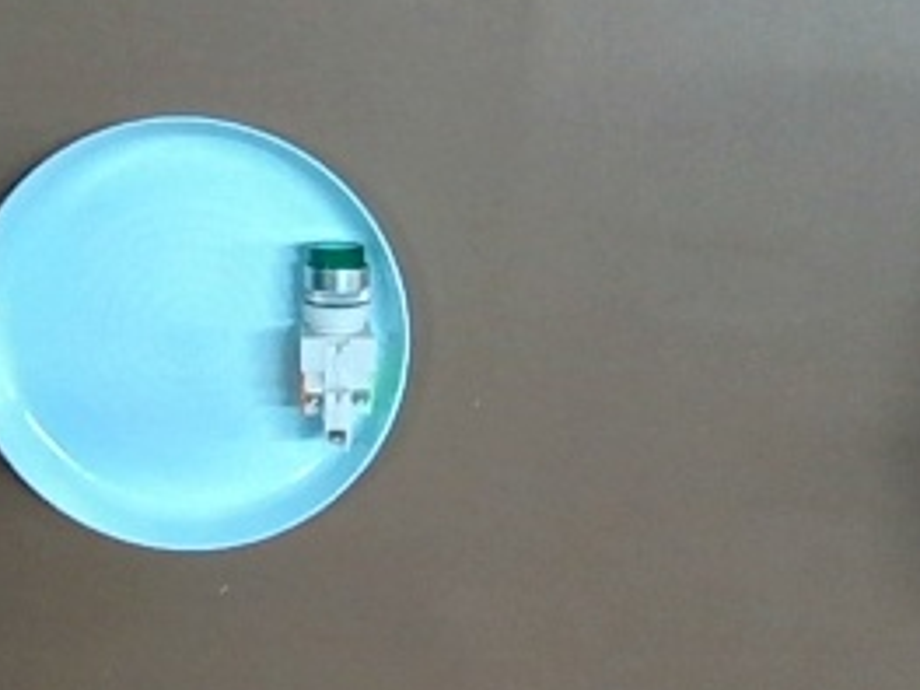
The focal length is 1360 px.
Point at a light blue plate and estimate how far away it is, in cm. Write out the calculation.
Position in the image: (131, 288)
Edges: (185, 117), (185, 548)
Size in the image = 548 - 117 = 431 px
Real size ≈ 18.4 cm
Distance = focal length × real size / size in the image = 1360 × 18.4 / 431 = 58.1 cm
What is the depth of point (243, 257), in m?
0.569
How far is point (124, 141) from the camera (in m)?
0.553
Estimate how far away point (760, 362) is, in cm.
58.5
